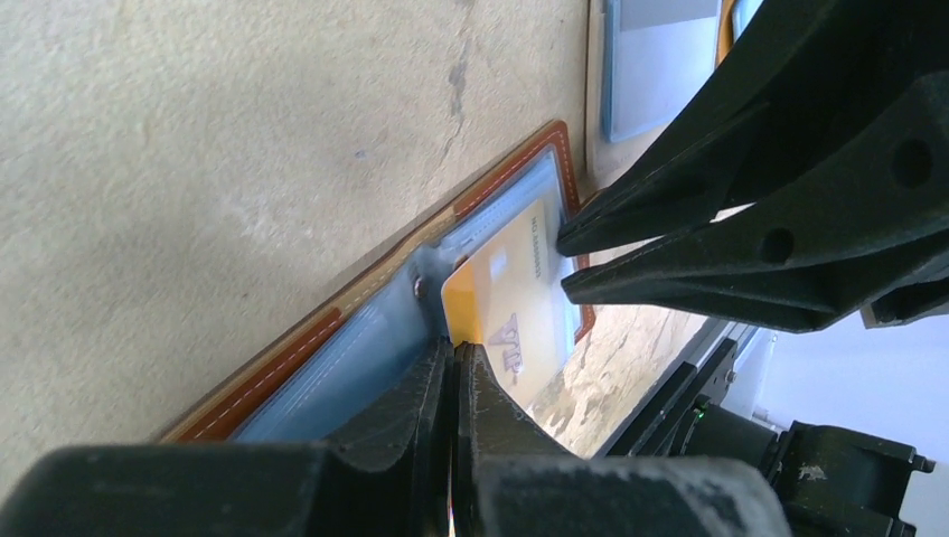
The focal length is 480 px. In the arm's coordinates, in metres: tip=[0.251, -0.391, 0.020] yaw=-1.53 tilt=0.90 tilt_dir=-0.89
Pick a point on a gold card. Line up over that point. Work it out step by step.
Gold card: at (503, 313)
Spot straight below the gripper: (435, 340)
Error right in the image ≈ 0.023 m
Error up in the image ≈ 0.004 m
Image right, in the arm's axes = (cos(yaw), sin(yaw)) = (cos(-1.53), sin(-1.53)) = (0.041, -0.999)
Image up, in the arm's axes = (-sin(yaw), cos(yaw)) = (0.999, 0.041)
Move = error right × image right + error up × image up = 0.023 × (0.041, -0.999) + 0.004 × (0.999, 0.041) = (0.005, -0.023) m
Goal = tip + move = (0.251, -0.391) + (0.005, -0.023) = (0.256, -0.414) m
Length of the move = √(0.005² + (-0.023)²) = 0.024 m
Lined up before moving (within 0.02 m)? 0.024 ≥ 0.02, so no
